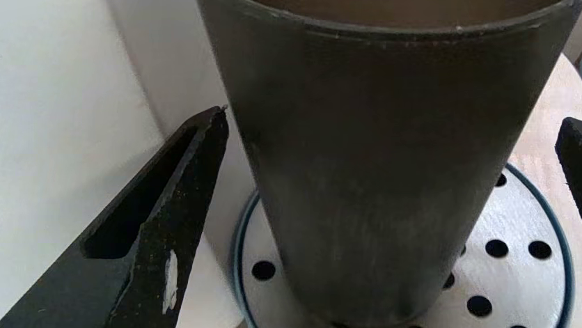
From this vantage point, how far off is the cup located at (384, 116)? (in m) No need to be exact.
0.09 m from the camera.
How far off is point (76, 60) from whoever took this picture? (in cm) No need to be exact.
12 cm or so.
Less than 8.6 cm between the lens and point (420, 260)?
nope
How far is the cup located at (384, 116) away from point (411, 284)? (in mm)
84 mm or so.
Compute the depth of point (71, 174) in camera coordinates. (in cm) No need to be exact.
14 cm, roughly.
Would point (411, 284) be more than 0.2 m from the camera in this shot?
nope
